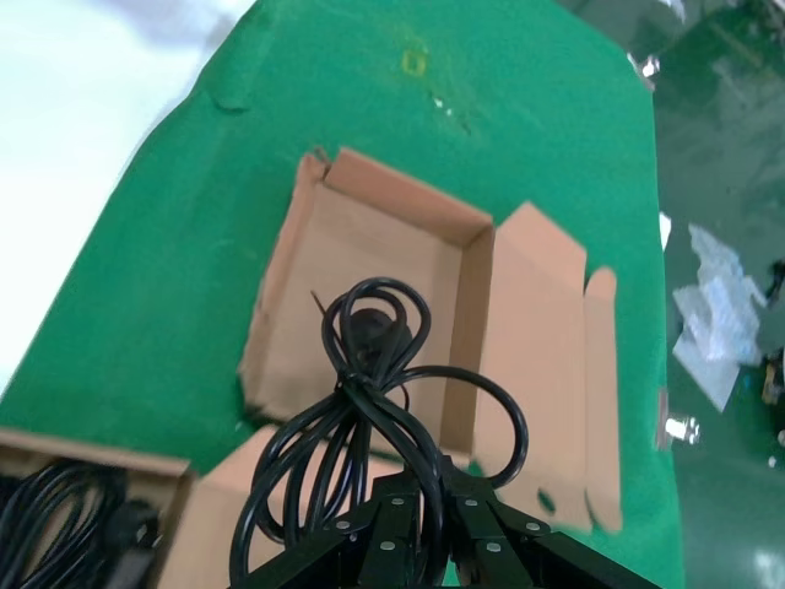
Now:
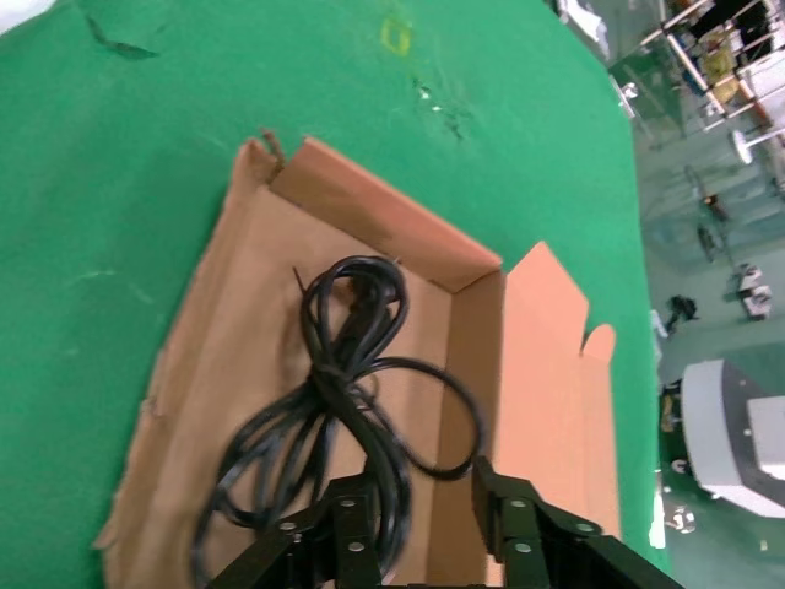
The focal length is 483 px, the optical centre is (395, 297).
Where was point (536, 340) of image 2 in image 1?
[529, 277]
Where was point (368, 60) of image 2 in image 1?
[392, 85]
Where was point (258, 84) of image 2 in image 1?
[312, 116]
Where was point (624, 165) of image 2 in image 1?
[642, 133]
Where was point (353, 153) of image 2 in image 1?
[382, 155]
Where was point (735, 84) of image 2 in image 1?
out of view
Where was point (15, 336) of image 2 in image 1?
[188, 277]
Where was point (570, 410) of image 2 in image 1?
[570, 334]
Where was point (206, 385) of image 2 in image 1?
[290, 305]
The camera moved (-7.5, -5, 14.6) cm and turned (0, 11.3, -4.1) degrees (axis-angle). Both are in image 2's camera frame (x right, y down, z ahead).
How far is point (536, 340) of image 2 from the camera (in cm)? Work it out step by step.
Match in image 1: (529, 277)
Lens distortion: small
Corrected for the turn = (529, 277) rotated by (0, -11.3, 4.1) degrees = (432, 284)
Shift in x = 432 - 536 = -104 px
Pixels from centre = 432 - 395 = 37 px
Depth = (focal length · move right - pixels from centre · move ahead) / shift = (483 · (-7.5) - 37 · 14.6) / (-104) = (-3622.5 - 540.2) / (-104) = -4162.7 / (-104) = 40.0 cm
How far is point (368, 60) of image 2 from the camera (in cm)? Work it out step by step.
Match in image 1: (392, 85)
Lens distortion: small
Corrected for the turn = (392, 85) rotated by (0, -11.3, 4.1) degrees = (311, 78)
Shift in x = 311 - 368 = -57 px
Pixels from centre = 311 - 395 = -84 px
Depth = (focal length · move right - pixels from centre · move ahead) / shift = (483 · (-7.5) - (-84) · 14.6) / (-57) = (-3622.5 - (-1226.4)) / (-57) = -2396.1 / (-57) = 42.0 cm
